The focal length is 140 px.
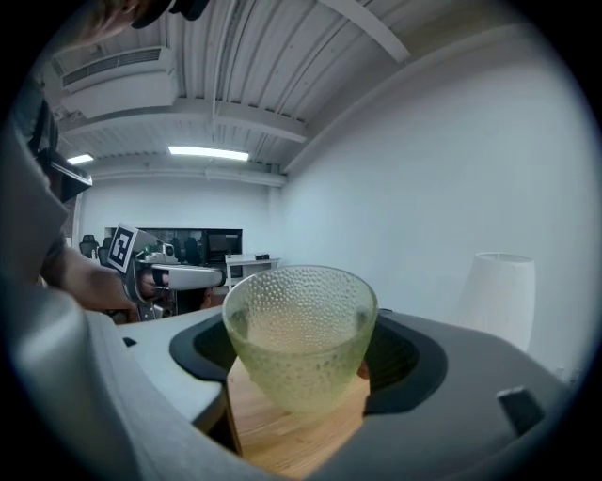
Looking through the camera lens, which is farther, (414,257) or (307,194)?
(307,194)

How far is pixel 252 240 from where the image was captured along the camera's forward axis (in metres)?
3.358

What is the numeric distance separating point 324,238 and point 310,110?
179.4 cm

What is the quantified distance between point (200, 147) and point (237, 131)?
2.588ft

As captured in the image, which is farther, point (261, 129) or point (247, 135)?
point (247, 135)

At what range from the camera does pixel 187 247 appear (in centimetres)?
285.1

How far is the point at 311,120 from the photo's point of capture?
1771 millimetres

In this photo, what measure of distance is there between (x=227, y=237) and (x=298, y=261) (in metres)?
2.003

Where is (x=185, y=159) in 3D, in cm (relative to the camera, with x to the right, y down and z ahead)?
(-217.7, -146.6, 210.6)

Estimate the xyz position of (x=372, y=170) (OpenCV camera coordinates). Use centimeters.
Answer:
(65.6, -59.4, 115.3)

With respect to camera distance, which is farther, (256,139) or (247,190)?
(247,190)

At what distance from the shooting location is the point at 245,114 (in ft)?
4.705

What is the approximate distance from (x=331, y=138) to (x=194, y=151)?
1872mm

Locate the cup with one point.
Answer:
(299, 333)

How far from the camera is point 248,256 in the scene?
293.5 centimetres

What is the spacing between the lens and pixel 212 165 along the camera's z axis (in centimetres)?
238.0

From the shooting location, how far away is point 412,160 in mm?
813

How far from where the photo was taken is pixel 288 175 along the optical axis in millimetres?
2801
